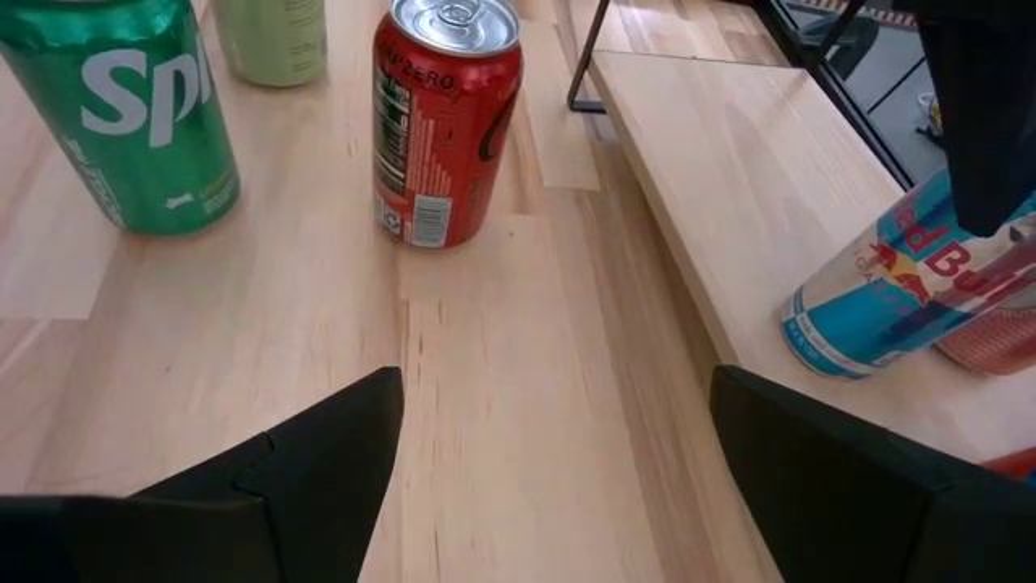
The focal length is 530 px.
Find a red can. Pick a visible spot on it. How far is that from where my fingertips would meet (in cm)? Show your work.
Where the fingertips would meet: pixel (566, 385), depth ≈ 10.9 cm
Red can: pixel (447, 122), depth ≈ 21.9 cm
Ahead = object depth - fingertip depth = 21.9 - 10.9 = 11.0 cm
Right of the fingertips ≈ -3.9 cm
Down from the fingertips ≈ -9.1 cm
Straight-line distance = √(ahead² + right² + down²) = √(11.0² + (-3.9)² + (-9.1)²) = 14.8 cm
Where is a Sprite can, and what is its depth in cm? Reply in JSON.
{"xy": [130, 97], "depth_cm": 19.9}
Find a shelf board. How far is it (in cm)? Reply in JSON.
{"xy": [713, 178], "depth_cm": 31.6}
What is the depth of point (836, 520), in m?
0.072
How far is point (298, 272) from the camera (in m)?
0.271
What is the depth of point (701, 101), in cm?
36.1
